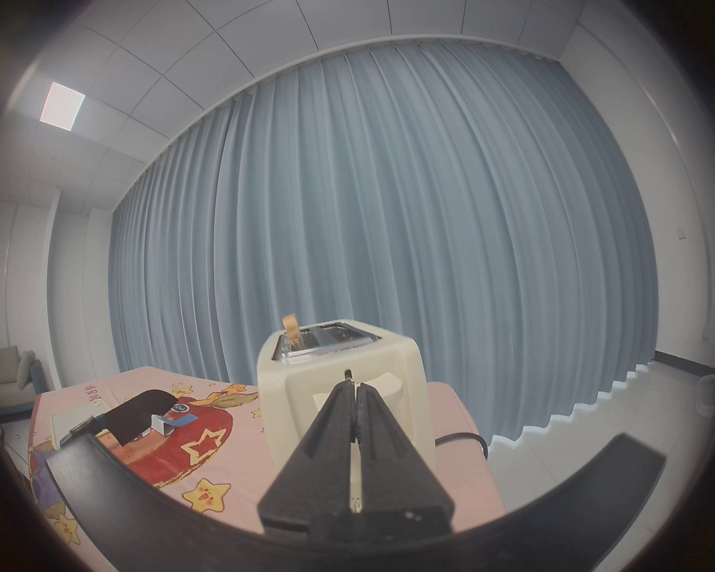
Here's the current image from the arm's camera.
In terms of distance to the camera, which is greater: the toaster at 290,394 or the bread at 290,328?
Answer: The bread is more distant.
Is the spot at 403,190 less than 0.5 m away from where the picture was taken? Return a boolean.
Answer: false
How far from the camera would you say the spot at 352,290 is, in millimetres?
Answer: It's 856 mm away.
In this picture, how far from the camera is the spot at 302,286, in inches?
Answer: Roughly 35.8 in.
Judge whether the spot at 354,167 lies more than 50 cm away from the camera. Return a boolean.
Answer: true
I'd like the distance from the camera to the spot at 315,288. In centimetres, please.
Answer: The depth is 89.2 cm.
